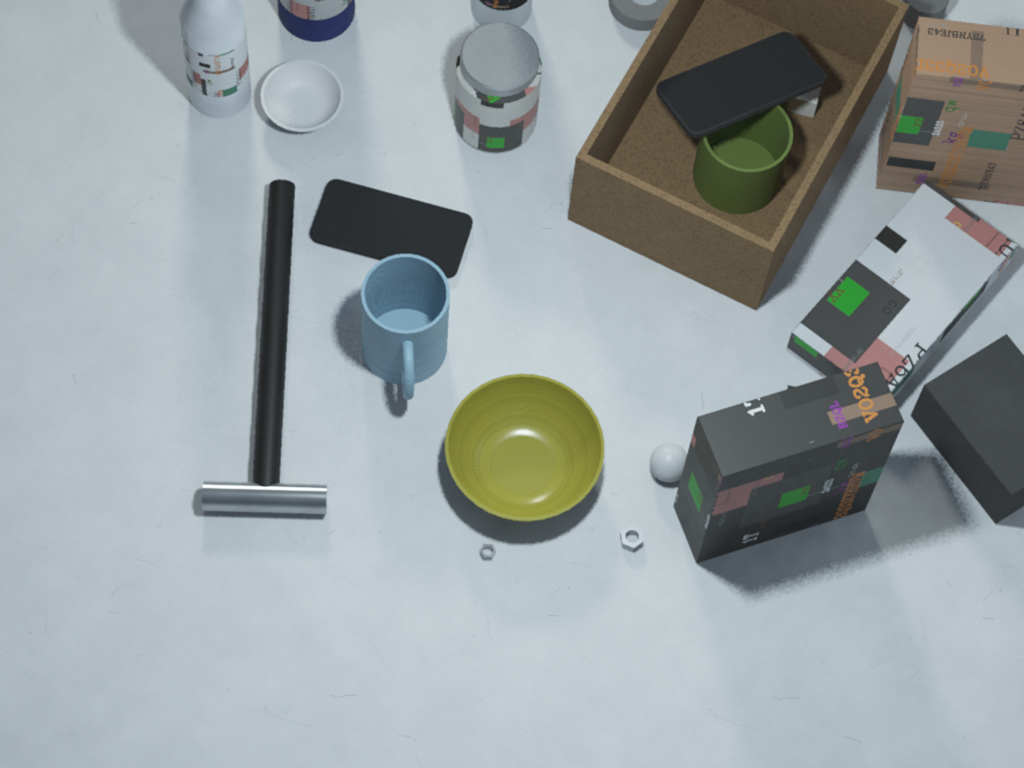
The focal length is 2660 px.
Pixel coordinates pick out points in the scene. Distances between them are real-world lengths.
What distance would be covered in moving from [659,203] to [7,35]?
26.38 inches

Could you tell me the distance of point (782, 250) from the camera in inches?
96.99

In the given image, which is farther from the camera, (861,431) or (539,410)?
(539,410)

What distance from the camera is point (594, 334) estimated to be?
2481 mm

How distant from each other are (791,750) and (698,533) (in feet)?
0.674

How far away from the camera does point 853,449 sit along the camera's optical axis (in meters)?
2.257

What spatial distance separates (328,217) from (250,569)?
14.06 inches

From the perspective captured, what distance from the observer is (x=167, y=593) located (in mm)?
2356

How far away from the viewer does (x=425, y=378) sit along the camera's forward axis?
8.041 ft

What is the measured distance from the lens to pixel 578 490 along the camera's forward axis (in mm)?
2387

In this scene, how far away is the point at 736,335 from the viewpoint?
2488mm

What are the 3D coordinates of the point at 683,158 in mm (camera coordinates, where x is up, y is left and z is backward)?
(217, -165, -2561)

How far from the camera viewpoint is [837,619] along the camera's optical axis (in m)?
2.374

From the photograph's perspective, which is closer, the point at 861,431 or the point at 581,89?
the point at 861,431

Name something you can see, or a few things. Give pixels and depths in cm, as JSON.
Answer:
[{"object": "box", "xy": [786, 461], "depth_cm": 222.7}, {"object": "jar", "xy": [497, 87], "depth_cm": 245.3}]

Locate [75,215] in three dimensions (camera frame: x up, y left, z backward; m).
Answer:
(0.159, 0.411, -2.509)

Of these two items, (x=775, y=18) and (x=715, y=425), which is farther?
(x=775, y=18)

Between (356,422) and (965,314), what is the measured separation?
58.3 cm
